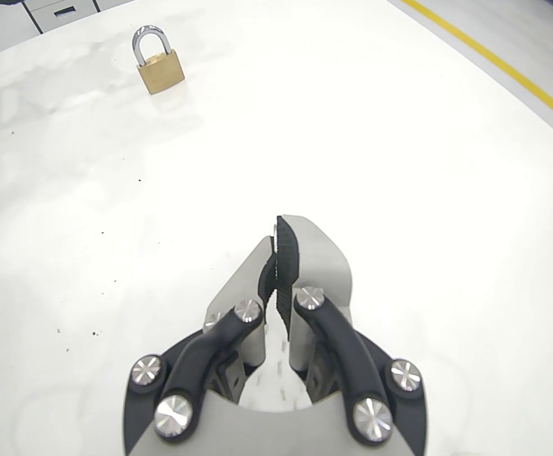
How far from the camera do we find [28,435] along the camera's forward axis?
0.15 metres

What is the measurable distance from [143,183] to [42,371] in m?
0.17

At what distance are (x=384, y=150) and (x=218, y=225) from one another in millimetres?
171

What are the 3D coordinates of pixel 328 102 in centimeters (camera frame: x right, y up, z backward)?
(5.7, 13.4, -29.0)

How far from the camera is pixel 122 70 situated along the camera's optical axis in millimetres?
326

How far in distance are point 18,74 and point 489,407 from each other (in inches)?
24.76

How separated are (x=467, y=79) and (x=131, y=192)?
393 millimetres

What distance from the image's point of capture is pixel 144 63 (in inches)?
11.08

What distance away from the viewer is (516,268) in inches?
8.04

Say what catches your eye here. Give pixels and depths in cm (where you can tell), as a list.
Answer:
- key [277,229]
- brass padlock [160,69]: 28.8 cm

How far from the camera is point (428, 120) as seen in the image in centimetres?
27.8

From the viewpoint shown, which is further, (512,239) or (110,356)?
(512,239)

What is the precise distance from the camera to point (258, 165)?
0.25 meters

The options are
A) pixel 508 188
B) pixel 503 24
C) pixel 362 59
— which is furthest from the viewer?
pixel 503 24

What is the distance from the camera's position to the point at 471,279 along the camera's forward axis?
200 millimetres

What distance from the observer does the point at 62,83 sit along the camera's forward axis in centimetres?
31.9

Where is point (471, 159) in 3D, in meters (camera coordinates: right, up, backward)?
(0.186, 0.065, -0.255)
